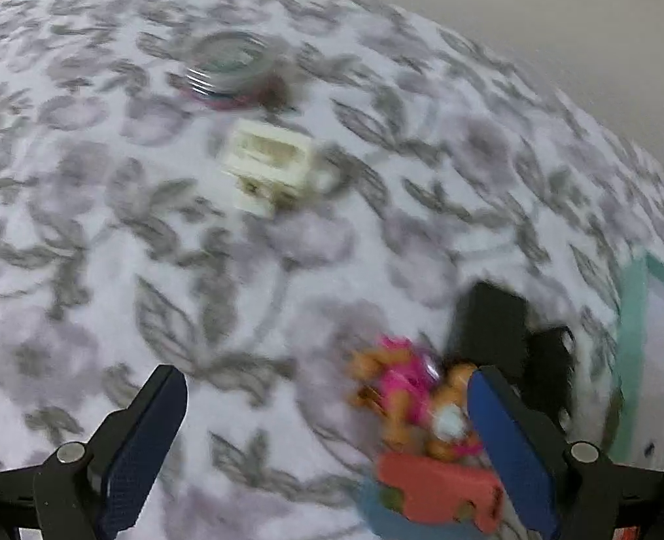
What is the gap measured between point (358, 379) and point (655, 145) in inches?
18.11

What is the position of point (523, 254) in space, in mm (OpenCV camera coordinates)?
(130, -10, 252)

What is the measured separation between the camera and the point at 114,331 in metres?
0.186

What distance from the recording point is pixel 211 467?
165mm

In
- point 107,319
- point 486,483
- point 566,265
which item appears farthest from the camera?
point 566,265

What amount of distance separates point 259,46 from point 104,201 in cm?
16.0

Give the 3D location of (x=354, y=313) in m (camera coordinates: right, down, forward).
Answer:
(0.012, 0.023, 0.214)

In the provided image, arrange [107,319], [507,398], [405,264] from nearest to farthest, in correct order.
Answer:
[507,398] → [107,319] → [405,264]

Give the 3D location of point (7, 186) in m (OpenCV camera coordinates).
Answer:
(-0.228, -0.058, 0.210)

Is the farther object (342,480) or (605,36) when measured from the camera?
(605,36)

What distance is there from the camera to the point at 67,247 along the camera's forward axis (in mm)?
200

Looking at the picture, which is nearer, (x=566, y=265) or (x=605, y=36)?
(x=566, y=265)

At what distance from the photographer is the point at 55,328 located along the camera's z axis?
179 millimetres

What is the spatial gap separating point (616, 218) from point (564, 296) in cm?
12.0

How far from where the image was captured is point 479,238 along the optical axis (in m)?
0.251

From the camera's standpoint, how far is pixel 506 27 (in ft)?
1.186

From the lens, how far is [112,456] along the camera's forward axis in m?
0.068

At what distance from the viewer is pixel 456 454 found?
0.172m

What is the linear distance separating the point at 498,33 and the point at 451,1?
2.54 inches

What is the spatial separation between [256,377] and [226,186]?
11.8cm

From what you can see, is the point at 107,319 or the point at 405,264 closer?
the point at 107,319

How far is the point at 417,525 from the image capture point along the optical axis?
0.496ft

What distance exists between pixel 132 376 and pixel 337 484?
0.113 metres
